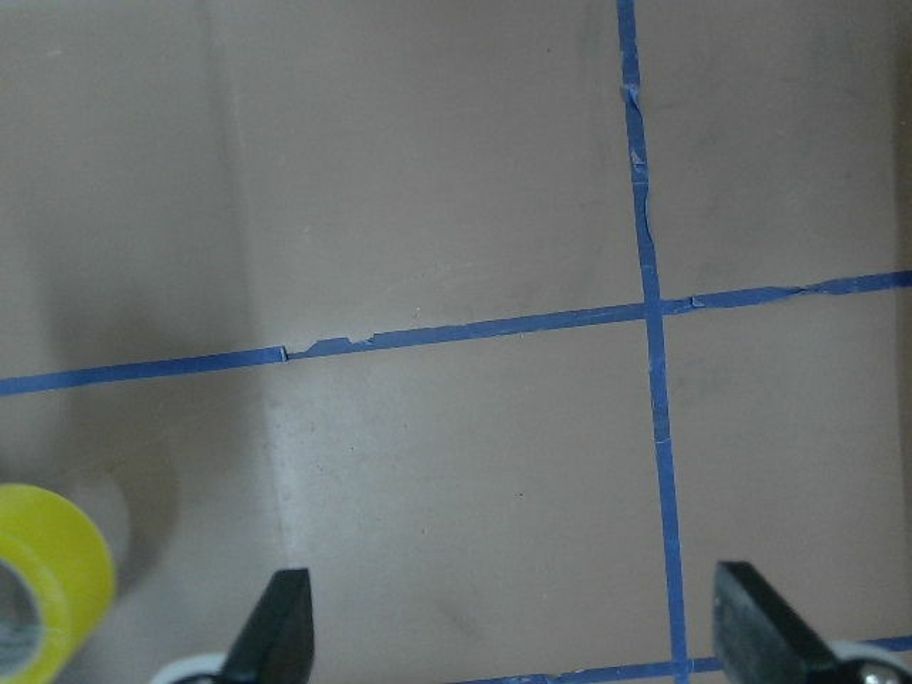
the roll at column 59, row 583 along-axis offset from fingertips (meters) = 0.169
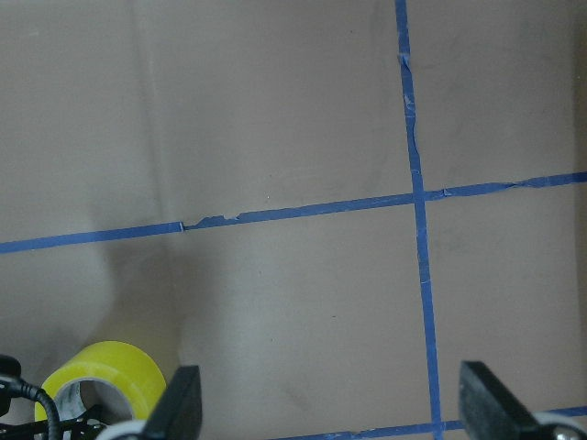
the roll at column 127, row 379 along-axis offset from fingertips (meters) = 0.219
